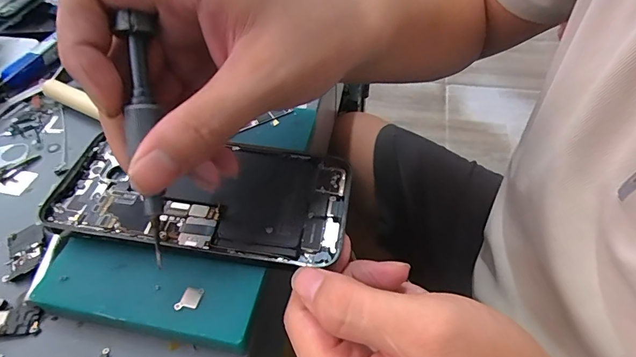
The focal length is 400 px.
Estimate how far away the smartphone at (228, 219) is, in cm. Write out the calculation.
Opposite edges: (56, 185), (345, 227)
Physical span parallel to the image plane ≈ 16.3 cm
Apparent span = √((345 − 56)² + (227 − 185)²) = 292 px
Depth = focal length × physical span / apparent span = 400 × 16.3 / 292 = 22.3 cm
